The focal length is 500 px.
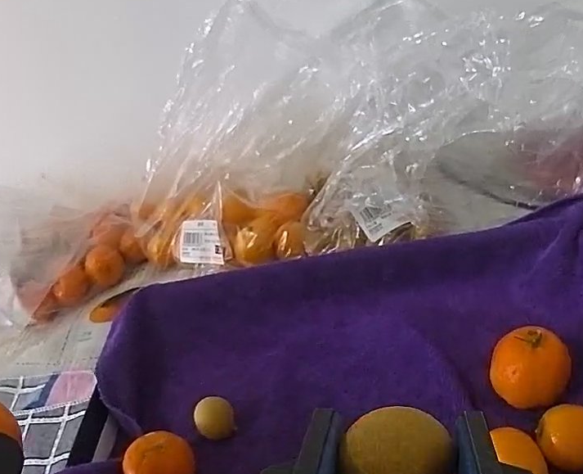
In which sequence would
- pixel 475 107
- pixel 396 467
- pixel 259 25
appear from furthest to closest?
1. pixel 259 25
2. pixel 475 107
3. pixel 396 467

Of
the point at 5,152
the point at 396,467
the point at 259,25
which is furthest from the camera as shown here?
the point at 5,152

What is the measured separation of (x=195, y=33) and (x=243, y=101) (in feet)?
0.328

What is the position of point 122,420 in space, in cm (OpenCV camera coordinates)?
(-11.0, 10.9, 28.9)

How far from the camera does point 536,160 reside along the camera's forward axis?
12.30 inches

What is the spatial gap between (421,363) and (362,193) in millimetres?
137

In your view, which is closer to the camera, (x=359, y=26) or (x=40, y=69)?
(x=359, y=26)

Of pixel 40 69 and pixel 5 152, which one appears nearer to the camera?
pixel 40 69

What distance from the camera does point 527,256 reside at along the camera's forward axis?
299 millimetres

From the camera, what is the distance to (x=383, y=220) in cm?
36.7

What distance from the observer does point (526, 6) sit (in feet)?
1.239

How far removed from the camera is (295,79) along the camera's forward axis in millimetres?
400

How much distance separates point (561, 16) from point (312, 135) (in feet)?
0.742

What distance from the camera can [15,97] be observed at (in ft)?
1.623

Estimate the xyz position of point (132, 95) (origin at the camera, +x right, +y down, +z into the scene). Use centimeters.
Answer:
(-16.3, -14.3, 47.9)

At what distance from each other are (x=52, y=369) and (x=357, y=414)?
0.915ft

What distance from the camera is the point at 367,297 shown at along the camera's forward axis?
1.095 ft

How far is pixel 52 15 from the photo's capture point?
44.3cm

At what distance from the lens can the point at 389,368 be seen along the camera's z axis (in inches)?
11.07

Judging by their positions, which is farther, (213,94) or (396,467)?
(213,94)

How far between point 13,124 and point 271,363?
0.428 meters

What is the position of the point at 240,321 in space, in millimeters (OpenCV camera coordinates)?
(-36, 58, 351)
